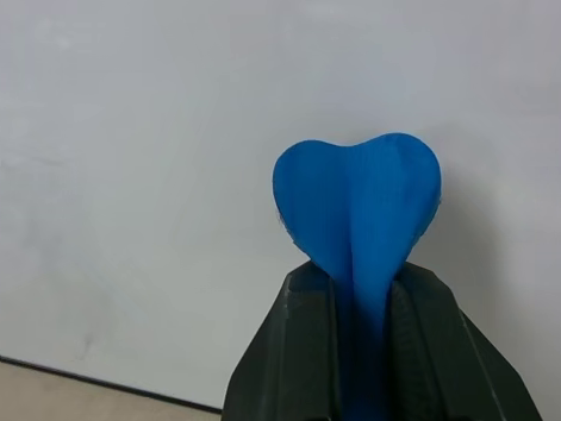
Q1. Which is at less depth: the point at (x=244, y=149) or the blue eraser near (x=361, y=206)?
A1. The blue eraser near (x=361, y=206)

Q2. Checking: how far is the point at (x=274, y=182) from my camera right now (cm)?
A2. 9.5 centimeters

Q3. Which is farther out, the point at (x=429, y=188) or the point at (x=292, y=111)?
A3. The point at (x=292, y=111)

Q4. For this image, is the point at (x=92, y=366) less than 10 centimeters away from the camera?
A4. Nope

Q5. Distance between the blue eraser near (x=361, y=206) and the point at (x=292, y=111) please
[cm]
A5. 3.8 centimeters

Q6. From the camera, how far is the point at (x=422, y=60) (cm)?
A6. 10.4 centimeters

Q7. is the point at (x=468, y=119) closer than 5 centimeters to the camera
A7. Nope

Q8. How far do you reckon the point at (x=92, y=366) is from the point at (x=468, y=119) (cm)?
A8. 18.9 centimeters

